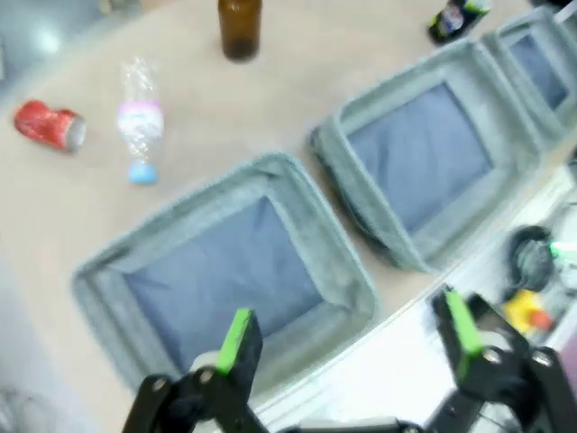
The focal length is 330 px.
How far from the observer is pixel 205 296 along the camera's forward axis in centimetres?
38.2

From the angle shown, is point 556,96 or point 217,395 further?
point 556,96

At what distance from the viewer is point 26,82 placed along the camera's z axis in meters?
0.38

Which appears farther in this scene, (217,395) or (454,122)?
(454,122)

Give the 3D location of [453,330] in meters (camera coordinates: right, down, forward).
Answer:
(0.062, 0.041, 0.107)

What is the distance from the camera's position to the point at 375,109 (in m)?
0.42

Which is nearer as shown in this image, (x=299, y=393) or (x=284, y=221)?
(x=284, y=221)

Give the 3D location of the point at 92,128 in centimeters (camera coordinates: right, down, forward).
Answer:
(-27.7, -13.1, 39.1)

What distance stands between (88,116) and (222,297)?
318 mm

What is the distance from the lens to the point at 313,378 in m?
0.53

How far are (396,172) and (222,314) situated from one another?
295mm

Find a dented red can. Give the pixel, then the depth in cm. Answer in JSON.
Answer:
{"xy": [50, 124], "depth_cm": 34.1}

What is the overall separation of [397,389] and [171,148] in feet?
1.87

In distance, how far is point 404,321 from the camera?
56.4 centimetres

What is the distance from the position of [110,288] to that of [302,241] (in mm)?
242

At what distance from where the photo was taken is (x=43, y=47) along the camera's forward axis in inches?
15.50

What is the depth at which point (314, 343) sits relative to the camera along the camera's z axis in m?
0.38

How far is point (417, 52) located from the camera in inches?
18.21
